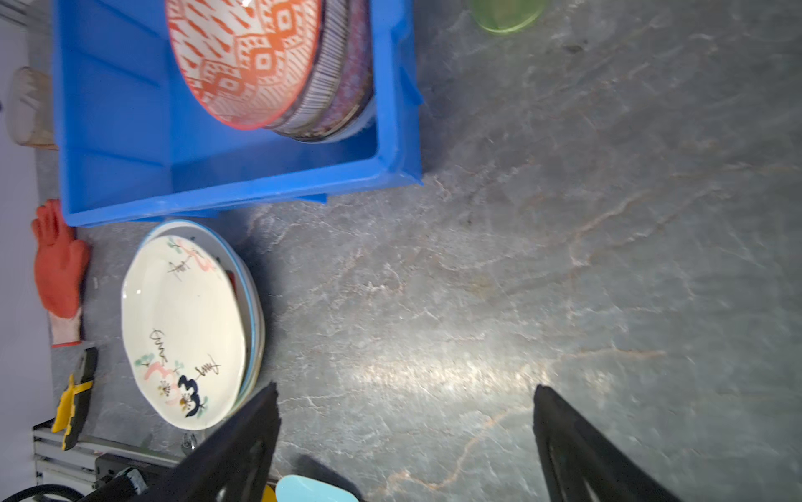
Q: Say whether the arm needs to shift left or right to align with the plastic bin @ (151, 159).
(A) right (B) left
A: B
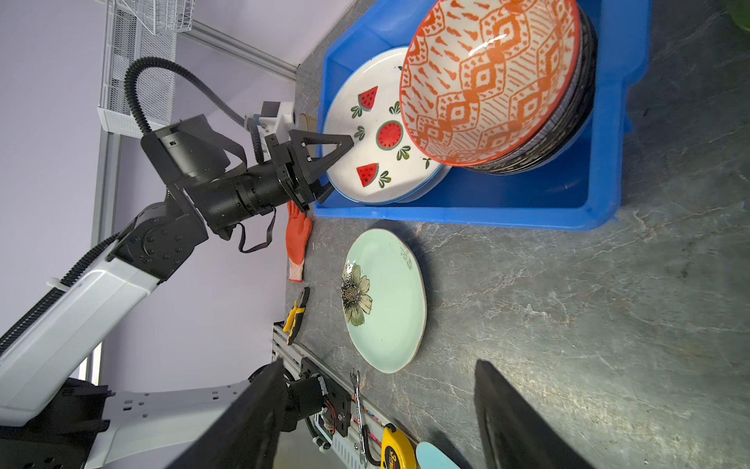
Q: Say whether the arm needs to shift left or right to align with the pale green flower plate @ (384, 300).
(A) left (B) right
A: B
